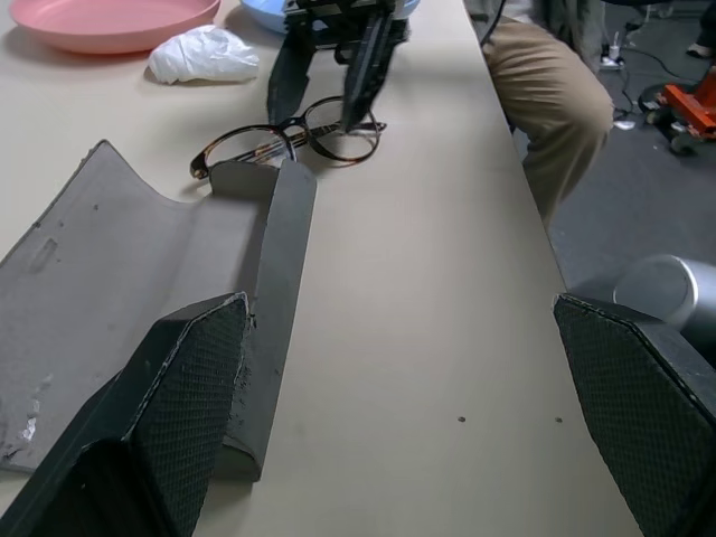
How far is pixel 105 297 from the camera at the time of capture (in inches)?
8.08

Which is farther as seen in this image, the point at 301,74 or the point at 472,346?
the point at 301,74

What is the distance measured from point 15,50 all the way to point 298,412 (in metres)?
0.459

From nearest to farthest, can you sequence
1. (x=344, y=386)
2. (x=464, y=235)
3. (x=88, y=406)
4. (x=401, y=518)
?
(x=88, y=406), (x=401, y=518), (x=344, y=386), (x=464, y=235)

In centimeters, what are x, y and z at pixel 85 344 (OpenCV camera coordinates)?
(-12.0, 3.2, 19.1)

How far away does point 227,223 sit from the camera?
9.55 inches

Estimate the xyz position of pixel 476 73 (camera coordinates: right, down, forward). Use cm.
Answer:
(10.1, -17.0, 37.2)

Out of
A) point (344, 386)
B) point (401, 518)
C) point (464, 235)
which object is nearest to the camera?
point (401, 518)

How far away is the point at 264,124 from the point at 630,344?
281mm

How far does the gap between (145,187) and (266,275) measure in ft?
0.398

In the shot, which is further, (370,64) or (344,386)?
(370,64)

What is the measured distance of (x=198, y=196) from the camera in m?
0.260

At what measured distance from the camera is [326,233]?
0.237 metres

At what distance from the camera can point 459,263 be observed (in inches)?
8.70

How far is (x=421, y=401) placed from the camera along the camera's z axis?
0.562ft

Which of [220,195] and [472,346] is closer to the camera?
[472,346]

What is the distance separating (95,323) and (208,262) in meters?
0.058

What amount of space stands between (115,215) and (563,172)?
931 mm

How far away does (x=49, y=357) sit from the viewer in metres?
0.178

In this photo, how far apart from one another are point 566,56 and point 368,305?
0.941 m

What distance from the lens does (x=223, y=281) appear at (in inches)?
8.46

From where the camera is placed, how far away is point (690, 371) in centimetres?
6.4

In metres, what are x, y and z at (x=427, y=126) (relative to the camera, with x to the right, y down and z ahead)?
(0.050, -0.103, 0.311)
